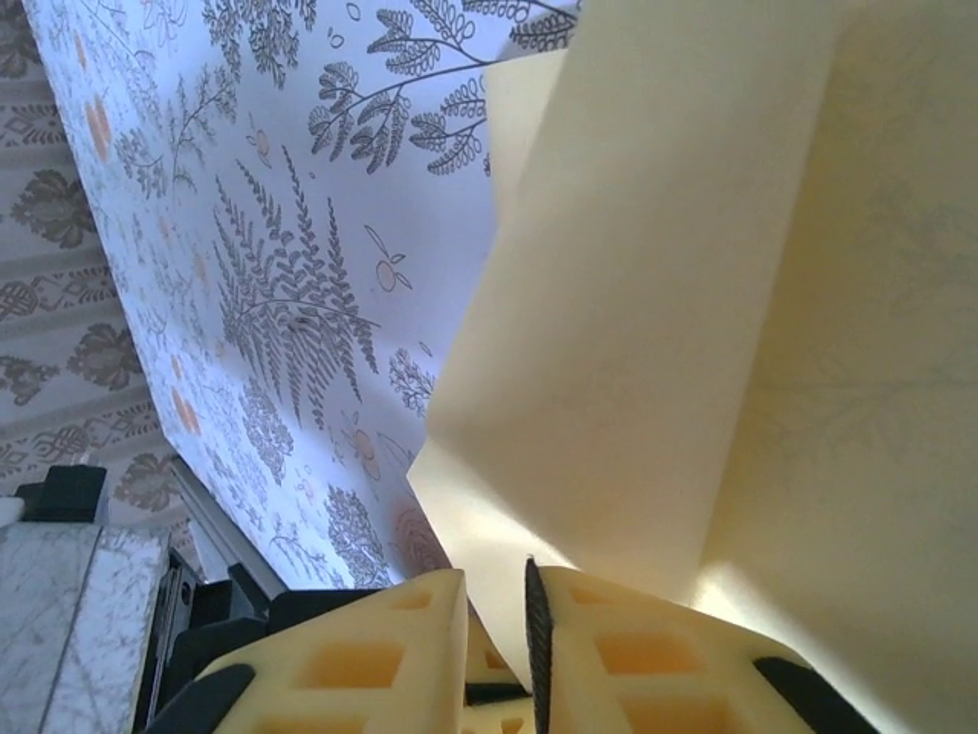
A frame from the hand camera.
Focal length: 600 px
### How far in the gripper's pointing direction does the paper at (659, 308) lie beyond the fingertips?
0.011 m.

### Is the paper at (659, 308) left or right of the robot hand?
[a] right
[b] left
[a]

